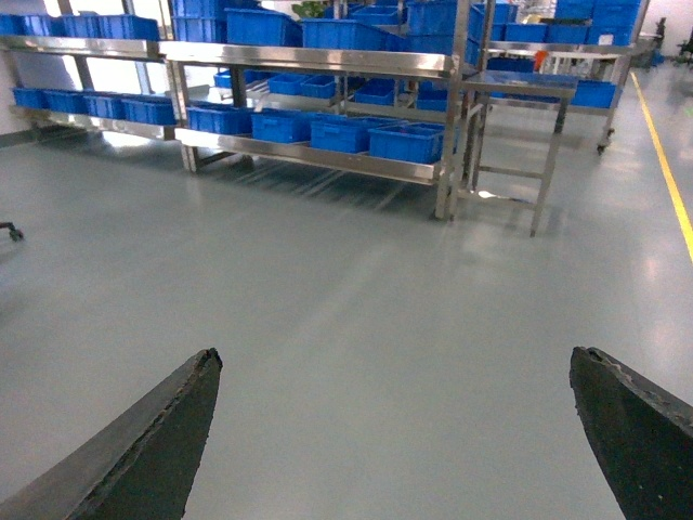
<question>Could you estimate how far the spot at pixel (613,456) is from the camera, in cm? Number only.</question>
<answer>8.6</answer>
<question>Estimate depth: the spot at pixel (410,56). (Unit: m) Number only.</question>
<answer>2.123</answer>
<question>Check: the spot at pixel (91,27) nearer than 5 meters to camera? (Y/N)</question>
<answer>Y.</answer>
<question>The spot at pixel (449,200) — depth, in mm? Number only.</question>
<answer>2599</answer>
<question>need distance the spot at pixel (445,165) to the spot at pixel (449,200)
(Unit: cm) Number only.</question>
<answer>24.4</answer>
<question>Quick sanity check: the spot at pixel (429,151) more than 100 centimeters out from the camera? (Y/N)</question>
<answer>Y.</answer>
